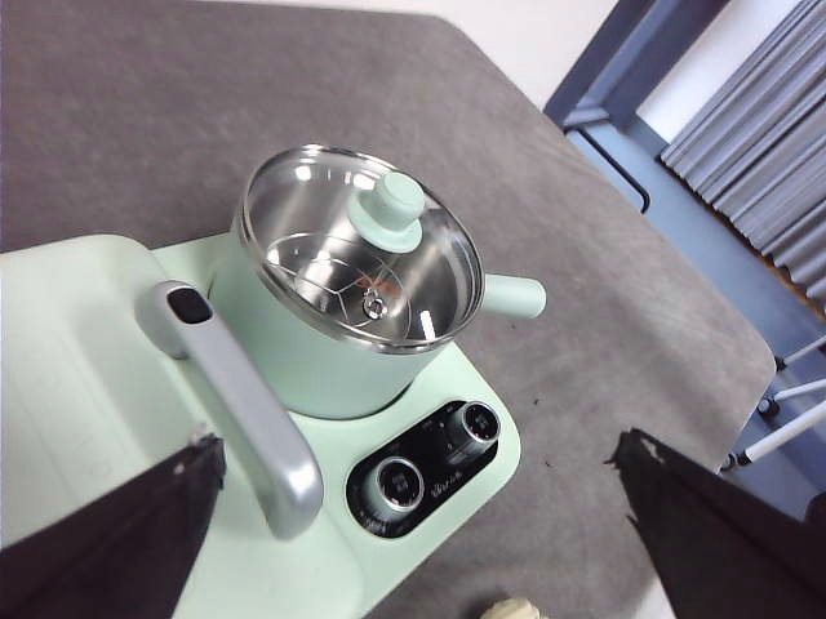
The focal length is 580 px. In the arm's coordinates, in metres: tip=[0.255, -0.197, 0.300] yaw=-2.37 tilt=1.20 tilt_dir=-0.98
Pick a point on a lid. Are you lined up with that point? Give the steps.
Lid: pixel (354, 245)
Spot straight below the gripper: below the picture
Offset right in the picture ≈ 0.006 m
Offset up in the picture ≈ 0.208 m
Picture right, in the arm's axes = (cos(yaw), sin(yaw)) = (cos(-2.37), sin(-2.37)) = (-0.717, -0.697)
Picture up, in the arm's axes = (-sin(yaw), cos(yaw)) = (0.697, -0.717)
Move = offset right × picture right + offset up × picture up = 0.006 × (-0.717, -0.697) + 0.208 × (0.697, -0.717) = (0.141, -0.153) m
Goal = tip + move = (0.255, -0.197) + (0.141, -0.153) = (0.396, -0.350) m
Length of the move = √(0.141² + (-0.153)²) = 0.208 m
Lined up (within 0.02 m)? 0.208 ≥ 0.02, so no
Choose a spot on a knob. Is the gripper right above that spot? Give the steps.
Knob: pixel (394, 484)
Spot straight below the gripper: below the picture
Offset right in the picture ≈ 0.068 m
Offset up in the picture ≈ 0.110 m
Picture right, in the arm's axes = (cos(yaw), sin(yaw)) = (cos(-2.37), sin(-2.37)) = (-0.717, -0.697)
Picture up, in the arm's axes = (-sin(yaw), cos(yaw)) = (0.697, -0.717)
Move = offset right × picture right + offset up × picture up = 0.068 × (-0.717, -0.697) + 0.110 × (0.697, -0.717) = (0.028, -0.126) m
Goal = tip + move = (0.255, -0.197) + (0.028, -0.126) = (0.283, -0.323) m
Length of the move = √(0.028² + (-0.126)²) = 0.129 m
Lined up (within 0.02 m)? 0.129 ≥ 0.02, so no
